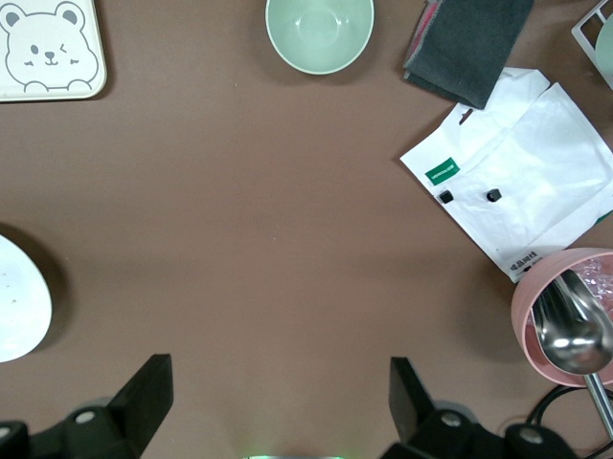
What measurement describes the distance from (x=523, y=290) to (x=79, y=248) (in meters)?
0.636

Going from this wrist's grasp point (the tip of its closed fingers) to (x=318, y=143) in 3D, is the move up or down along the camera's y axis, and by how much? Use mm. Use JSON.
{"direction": "up", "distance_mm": 177}

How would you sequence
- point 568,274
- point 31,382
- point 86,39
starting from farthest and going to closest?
point 31,382 → point 568,274 → point 86,39

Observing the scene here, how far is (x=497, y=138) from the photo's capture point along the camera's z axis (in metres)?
0.488

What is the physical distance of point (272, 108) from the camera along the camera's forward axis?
0.486m

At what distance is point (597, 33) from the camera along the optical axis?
459 mm

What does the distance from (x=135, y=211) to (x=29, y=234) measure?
0.166 metres

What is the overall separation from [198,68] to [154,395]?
1.445 ft

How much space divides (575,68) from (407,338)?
0.439 metres

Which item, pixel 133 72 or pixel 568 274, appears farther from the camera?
pixel 568 274

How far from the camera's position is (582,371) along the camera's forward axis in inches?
19.24

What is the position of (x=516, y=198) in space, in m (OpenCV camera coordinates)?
(0.289, -0.045, 0.512)

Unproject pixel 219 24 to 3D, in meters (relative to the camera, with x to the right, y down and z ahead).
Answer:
(-0.111, -0.257, 0.457)

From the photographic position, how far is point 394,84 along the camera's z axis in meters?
0.477

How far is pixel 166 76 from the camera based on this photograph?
47.5 cm

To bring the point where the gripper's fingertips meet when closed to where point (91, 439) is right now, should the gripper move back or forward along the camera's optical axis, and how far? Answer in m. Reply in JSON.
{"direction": "back", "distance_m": 0.068}

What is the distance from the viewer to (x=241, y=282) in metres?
0.559

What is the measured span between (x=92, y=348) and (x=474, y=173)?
64.0 cm

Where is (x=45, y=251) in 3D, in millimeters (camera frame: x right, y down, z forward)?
(-391, 30, 545)

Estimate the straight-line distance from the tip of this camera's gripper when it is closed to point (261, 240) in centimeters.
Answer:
38.3

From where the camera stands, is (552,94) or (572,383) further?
(572,383)

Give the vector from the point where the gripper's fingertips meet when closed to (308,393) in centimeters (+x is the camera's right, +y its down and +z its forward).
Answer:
(1.1, 21.3, 45.4)

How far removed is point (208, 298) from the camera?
0.567 metres

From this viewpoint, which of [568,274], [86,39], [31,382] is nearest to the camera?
[86,39]

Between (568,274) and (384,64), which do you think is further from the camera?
(568,274)

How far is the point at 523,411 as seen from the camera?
631mm

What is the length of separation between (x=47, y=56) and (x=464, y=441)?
59.0cm
